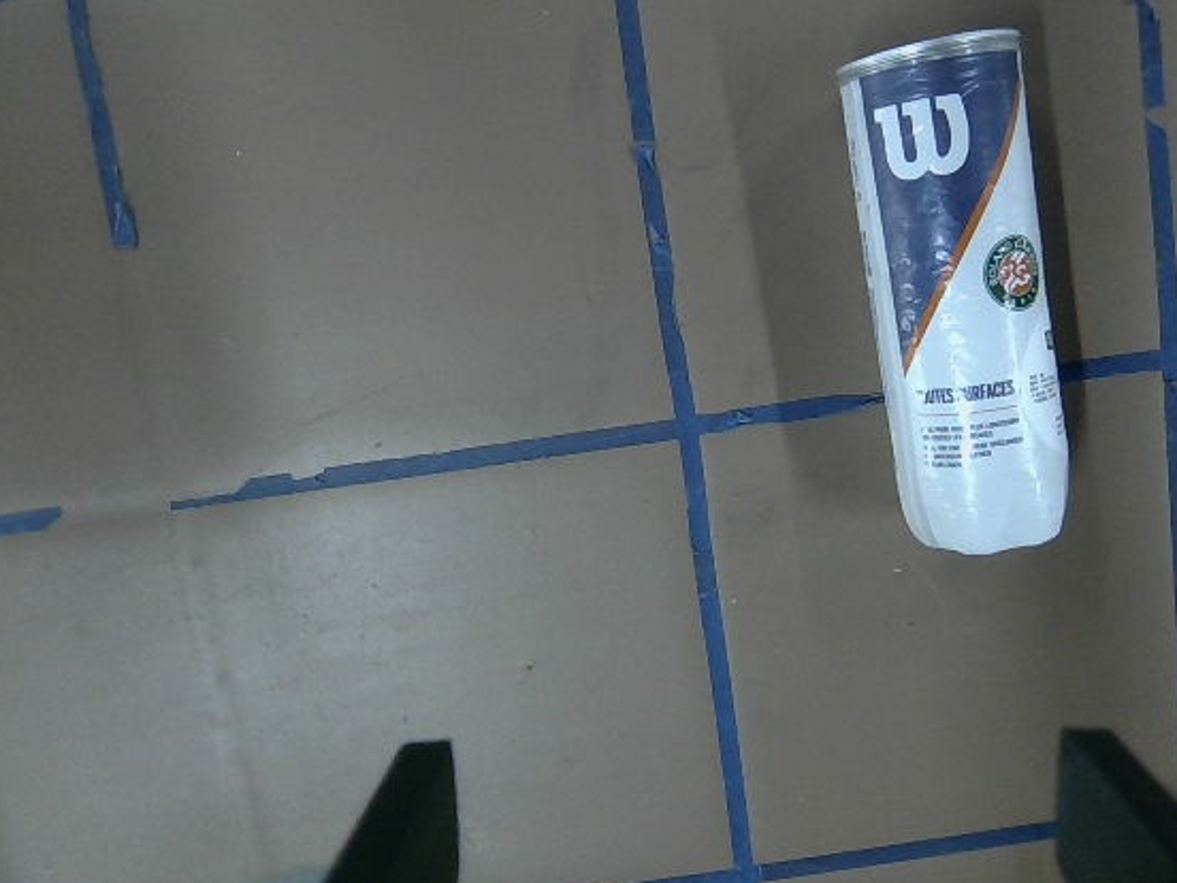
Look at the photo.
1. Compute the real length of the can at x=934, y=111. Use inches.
8.3 inches
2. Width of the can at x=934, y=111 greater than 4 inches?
No
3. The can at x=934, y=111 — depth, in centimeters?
38.9 centimeters
